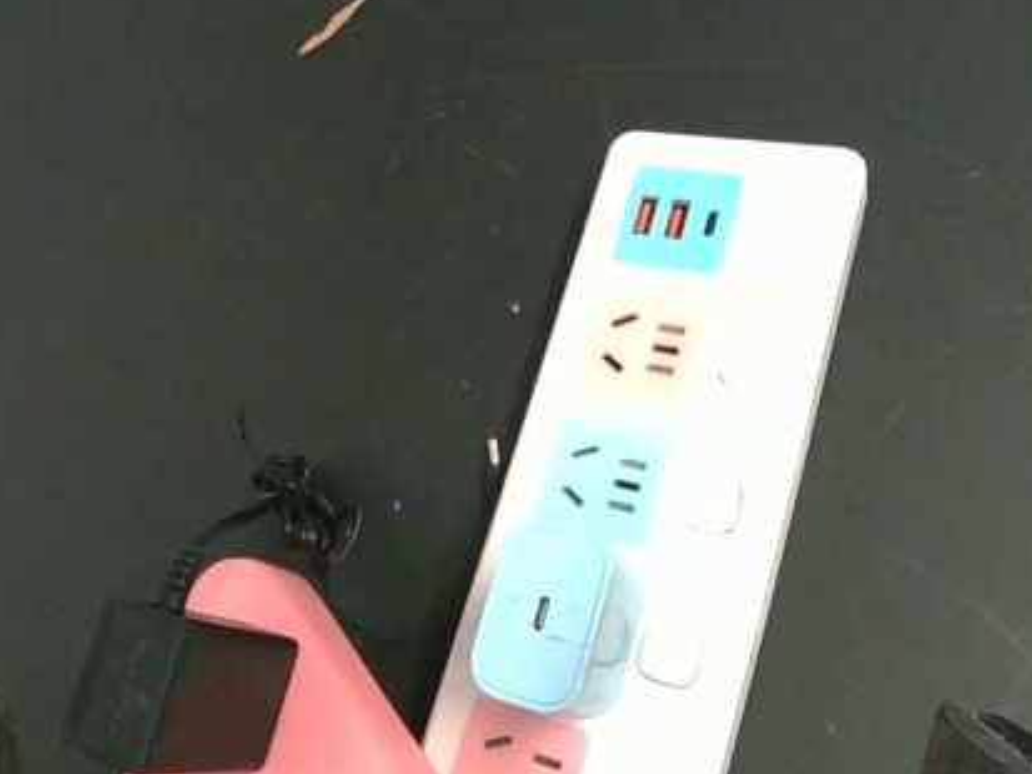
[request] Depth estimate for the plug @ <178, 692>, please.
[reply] approx. 211 millimetres
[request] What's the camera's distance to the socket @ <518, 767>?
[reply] approx. 256 millimetres
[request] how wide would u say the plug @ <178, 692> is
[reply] approx. 33 millimetres
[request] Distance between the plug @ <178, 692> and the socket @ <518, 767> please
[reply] approx. 94 millimetres
